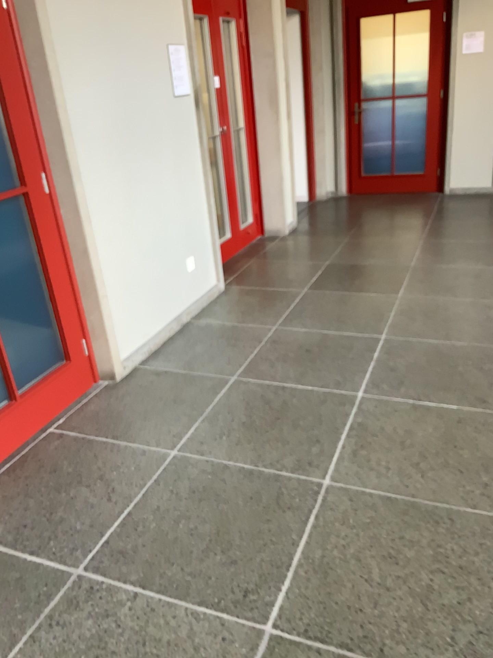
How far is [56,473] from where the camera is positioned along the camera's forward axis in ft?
7.82

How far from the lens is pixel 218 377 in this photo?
3.06 metres

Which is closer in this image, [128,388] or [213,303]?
[128,388]

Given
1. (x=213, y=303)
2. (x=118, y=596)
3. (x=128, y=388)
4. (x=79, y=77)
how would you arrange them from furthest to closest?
(x=213, y=303) > (x=128, y=388) > (x=79, y=77) > (x=118, y=596)

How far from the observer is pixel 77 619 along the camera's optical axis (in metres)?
1.71

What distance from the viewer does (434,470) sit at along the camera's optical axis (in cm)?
221

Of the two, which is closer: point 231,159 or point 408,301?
point 408,301

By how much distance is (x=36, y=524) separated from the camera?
211 cm

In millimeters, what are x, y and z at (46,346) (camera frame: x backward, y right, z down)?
(-2688, -981, 97)

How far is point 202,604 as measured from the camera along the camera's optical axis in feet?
5.65

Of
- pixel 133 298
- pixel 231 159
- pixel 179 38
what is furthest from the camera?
pixel 231 159

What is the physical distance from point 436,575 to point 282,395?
123 centimetres

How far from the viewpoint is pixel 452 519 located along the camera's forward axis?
6.44 feet

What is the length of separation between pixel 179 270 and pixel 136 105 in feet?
3.55

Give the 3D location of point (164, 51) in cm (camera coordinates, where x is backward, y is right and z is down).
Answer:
(-337, -51, -168)

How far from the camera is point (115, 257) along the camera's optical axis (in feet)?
10.1

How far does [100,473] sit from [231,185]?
10.7ft

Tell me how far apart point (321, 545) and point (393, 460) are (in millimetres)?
557

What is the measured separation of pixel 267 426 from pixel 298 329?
108 centimetres

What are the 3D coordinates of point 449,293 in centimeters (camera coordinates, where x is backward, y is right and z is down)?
(-386, 141, -24)

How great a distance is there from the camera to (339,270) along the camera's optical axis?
450 cm

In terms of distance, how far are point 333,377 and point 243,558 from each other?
4.15ft

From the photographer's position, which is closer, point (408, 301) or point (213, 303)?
point (408, 301)
